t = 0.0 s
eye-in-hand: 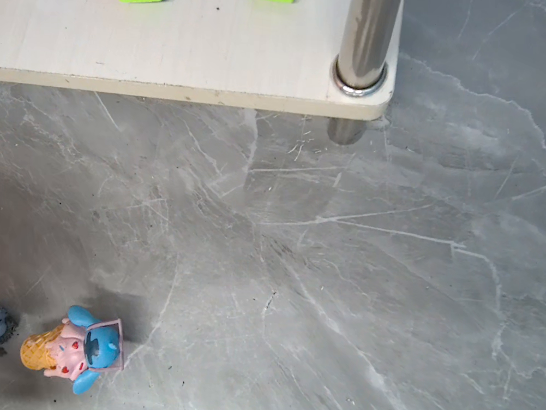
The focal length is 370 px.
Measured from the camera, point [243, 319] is 252 mm away.
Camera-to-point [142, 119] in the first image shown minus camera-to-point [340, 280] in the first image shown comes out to 40 mm.
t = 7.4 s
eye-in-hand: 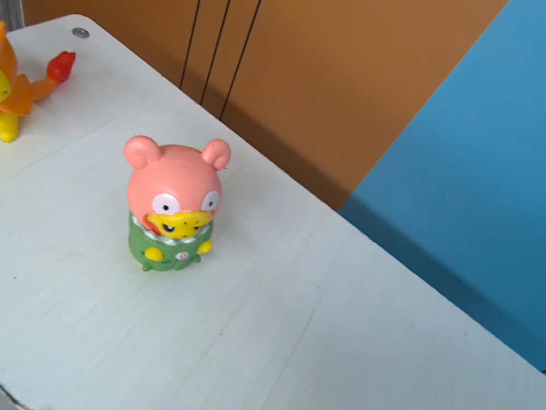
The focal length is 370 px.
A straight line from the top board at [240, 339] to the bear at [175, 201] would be 78 mm long.
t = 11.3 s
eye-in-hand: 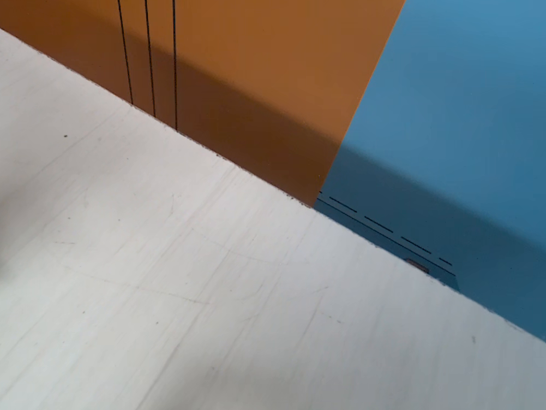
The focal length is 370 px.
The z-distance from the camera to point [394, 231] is 422 mm.
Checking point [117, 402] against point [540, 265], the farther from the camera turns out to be point [540, 265].
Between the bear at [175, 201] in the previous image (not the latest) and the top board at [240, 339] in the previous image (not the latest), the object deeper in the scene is the top board.
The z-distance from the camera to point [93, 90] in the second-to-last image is 241 mm.
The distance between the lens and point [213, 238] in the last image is 145 mm.
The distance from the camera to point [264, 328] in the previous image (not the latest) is 189 mm.
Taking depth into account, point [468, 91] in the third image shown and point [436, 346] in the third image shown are 221 mm apart.
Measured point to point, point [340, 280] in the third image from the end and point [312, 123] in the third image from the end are 112 mm apart.
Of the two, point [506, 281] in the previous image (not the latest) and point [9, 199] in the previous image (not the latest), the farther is point [506, 281] in the previous image (not the latest).
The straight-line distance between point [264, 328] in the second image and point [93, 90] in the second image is 184 mm.
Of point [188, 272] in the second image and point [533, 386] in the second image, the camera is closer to point [188, 272] in the second image.
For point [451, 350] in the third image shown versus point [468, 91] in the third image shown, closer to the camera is point [451, 350] in the third image shown.
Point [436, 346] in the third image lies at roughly 138 mm from the camera.
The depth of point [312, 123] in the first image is 286 mm.
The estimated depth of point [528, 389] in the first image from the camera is 235 mm.
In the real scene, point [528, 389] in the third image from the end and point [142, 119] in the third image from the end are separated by 320 mm, point to point.
